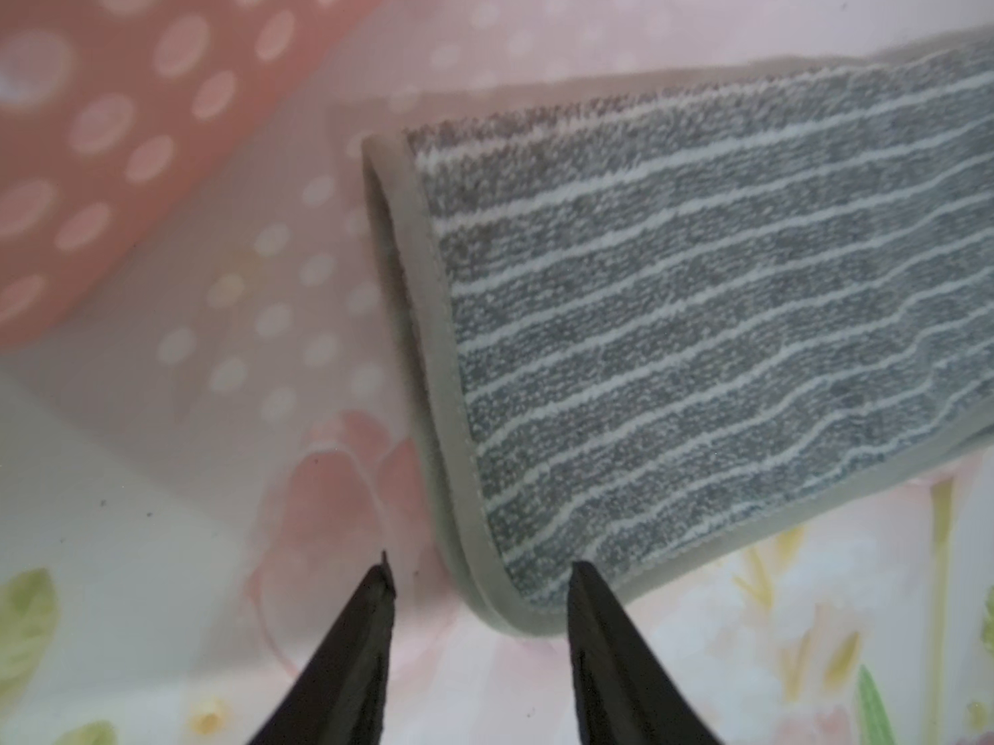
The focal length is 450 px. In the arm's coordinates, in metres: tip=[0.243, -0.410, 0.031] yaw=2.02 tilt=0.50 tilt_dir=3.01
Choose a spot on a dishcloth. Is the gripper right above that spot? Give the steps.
Dishcloth: pixel (728, 297)
Spot straight below the gripper: (460, 540)
Offset right in the image ~ 0.080 m
Offset up in the image ~ 0.058 m
Image right, in the arm's axes = (cos(yaw), sin(yaw)) = (cos(2.02), sin(2.02)) = (-0.434, 0.901)
Image up, in the arm's axes = (-sin(yaw), cos(yaw)) = (-0.901, -0.434)
Move = offset right * image right + offset up * image up = 0.080 * (-0.434, 0.901) + 0.058 * (-0.901, -0.434) = (-0.087, 0.047) m
Goal = tip + move = (0.243, -0.410) + (-0.087, 0.047) = (0.156, -0.363) m
Length of the move = sqrt((-0.087)**2 + 0.047**2) = 0.099 m
Lined up (within 0.02 m)? 0.099 >= 0.02, so no
